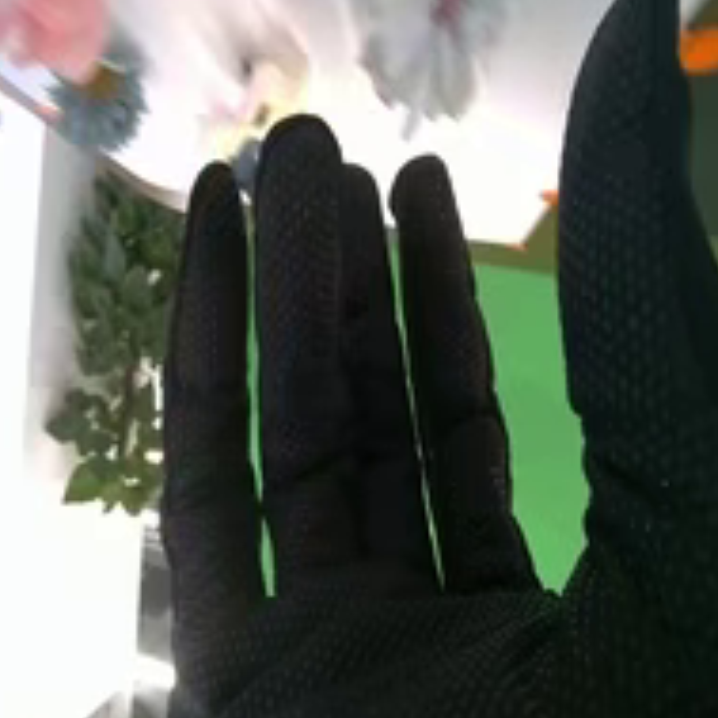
1. From the camera's point of view, is the blue-grey bloom or pixel 28,404 farther away?
Pixel 28,404.
